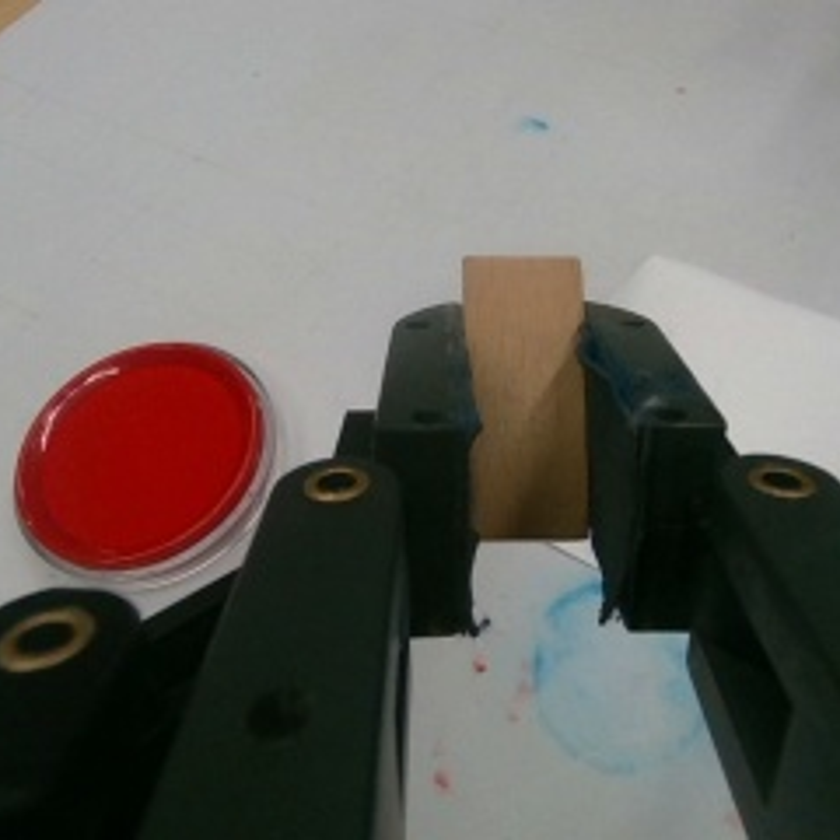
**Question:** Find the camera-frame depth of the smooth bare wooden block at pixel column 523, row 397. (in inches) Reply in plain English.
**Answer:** Relative to the camera, the smooth bare wooden block at pixel column 523, row 397 sits at a depth of 4.1 inches.

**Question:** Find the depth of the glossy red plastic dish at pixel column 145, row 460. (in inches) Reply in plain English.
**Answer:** Relative to the camera, the glossy red plastic dish at pixel column 145, row 460 sits at a depth of 9.0 inches.

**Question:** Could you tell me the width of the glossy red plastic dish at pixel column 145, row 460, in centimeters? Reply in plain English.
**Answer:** To grasp the glossy red plastic dish at pixel column 145, row 460, the gripper must open about 7.8 centimeters.

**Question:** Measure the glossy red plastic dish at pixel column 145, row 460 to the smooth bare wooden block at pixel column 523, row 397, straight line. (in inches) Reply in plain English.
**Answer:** Measured point to point, the glossy red plastic dish at pixel column 145, row 460 and the smooth bare wooden block at pixel column 523, row 397 are 6.5 inches apart.

